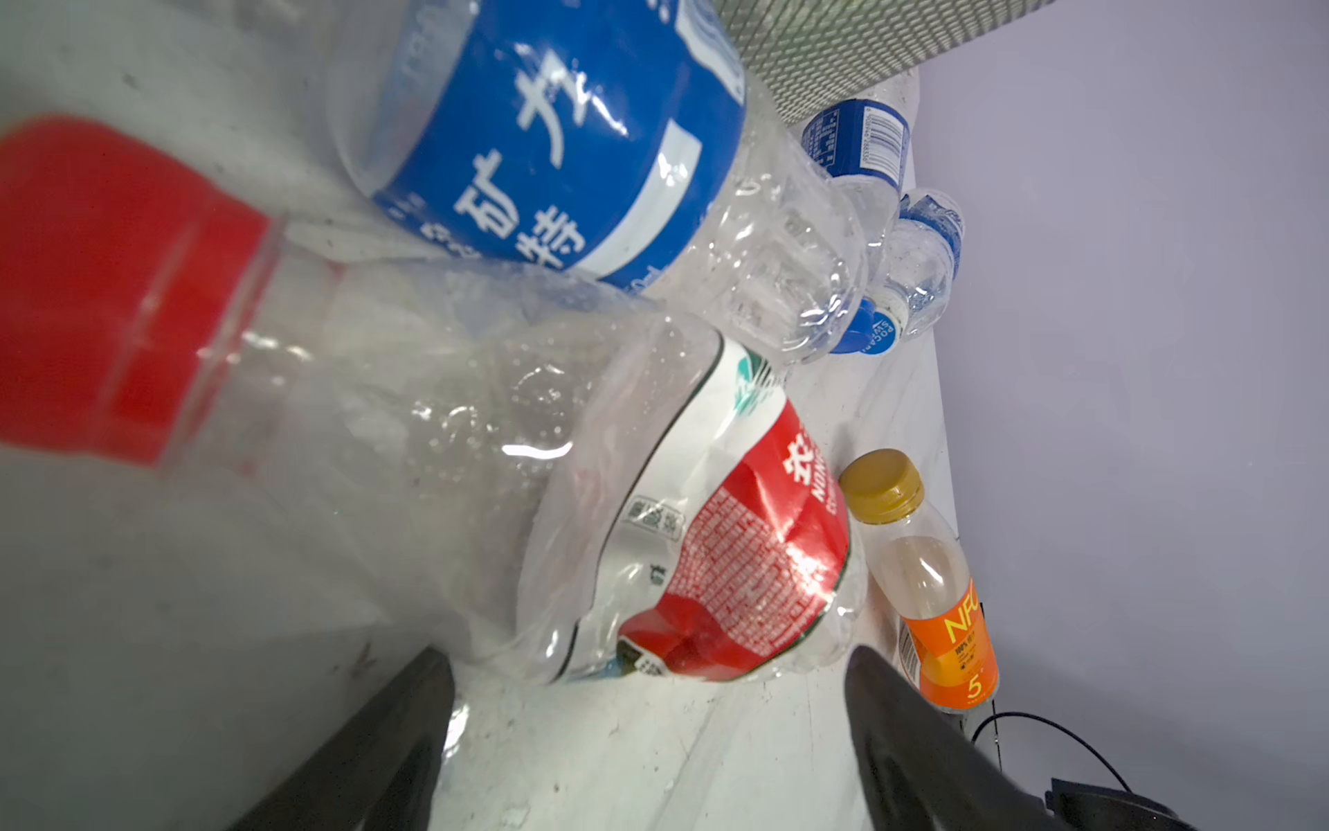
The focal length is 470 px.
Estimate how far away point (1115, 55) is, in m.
0.492
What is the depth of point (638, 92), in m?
0.069
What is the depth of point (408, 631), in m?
0.095
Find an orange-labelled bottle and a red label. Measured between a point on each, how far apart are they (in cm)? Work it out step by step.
Orange-labelled bottle: at (916, 558), depth ≈ 24.9 cm
Red label: at (749, 590), depth ≈ 10.5 cm
Offset in the image plane ≈ 12.4 cm
Depth offset = 24.9 - 10.5 = 14.4 cm
Distance = √(offset in the image plane² + depth offset²) = √(12.4² + 14.4²) = 19.0 cm
